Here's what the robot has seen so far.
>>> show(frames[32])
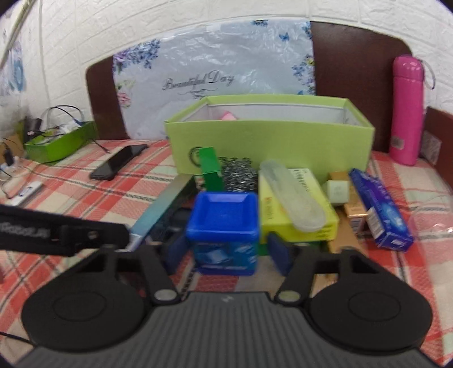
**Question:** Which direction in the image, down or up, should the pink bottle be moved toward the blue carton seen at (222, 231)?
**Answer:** Down

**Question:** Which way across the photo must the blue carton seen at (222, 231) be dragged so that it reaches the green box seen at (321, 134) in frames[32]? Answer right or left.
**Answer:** Right

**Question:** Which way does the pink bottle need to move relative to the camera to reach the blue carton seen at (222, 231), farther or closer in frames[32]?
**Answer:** Closer

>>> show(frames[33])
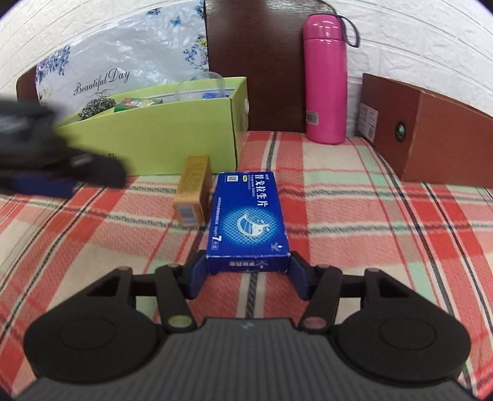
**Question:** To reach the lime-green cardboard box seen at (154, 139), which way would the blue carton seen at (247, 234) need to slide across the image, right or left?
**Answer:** Left

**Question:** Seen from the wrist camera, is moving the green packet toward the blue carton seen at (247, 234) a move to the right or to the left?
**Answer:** Right

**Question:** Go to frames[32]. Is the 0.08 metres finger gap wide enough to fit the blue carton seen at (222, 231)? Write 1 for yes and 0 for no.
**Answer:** 1

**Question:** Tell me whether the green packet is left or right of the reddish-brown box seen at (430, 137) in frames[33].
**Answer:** Left

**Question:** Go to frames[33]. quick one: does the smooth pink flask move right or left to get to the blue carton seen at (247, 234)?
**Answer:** Left

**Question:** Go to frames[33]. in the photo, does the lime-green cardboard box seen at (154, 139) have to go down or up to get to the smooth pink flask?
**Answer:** Up

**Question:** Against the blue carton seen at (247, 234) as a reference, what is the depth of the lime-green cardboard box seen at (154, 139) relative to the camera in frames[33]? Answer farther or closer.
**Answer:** Farther

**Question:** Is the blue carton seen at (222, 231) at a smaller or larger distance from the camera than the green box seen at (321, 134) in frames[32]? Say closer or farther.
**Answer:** Closer

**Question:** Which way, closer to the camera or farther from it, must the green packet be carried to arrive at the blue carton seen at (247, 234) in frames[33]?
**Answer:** Closer

